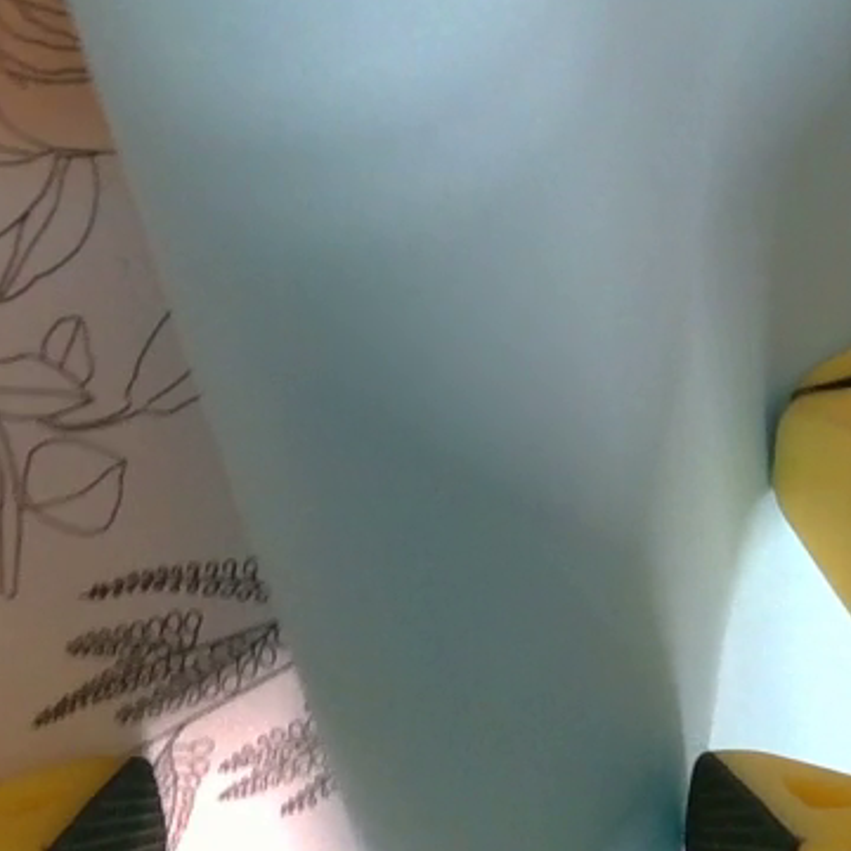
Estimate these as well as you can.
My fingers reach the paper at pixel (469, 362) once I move 0.4 centimeters right, 4.1 centimeters up and 1.5 centimeters forward.
